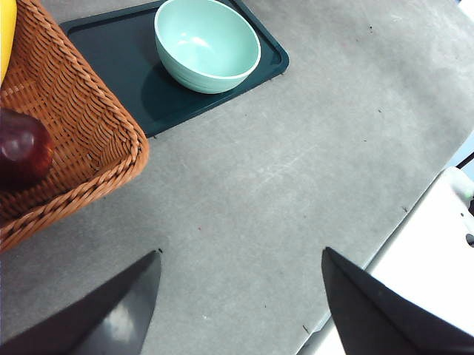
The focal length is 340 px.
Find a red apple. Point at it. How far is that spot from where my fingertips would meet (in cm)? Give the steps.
Where the fingertips would meet: at (245, 258), depth ≈ 12.3 cm
Red apple: at (25, 140), depth ≈ 24.5 cm
Ahead = object depth − fingertip depth = 24.5 − 12.3 = 12.2 cm
Right of the fingertips ≈ -15.8 cm
Down from the fingertips ≈ -5.7 cm
Total distance = √(ahead² + right² + down²) = √(12.2² + (-15.8)² + (-5.7)²) = 20.8 cm
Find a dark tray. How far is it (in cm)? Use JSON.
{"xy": [115, 41], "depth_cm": 39.5}
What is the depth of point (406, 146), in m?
0.507
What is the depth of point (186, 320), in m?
0.294
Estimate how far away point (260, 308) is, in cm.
32.2
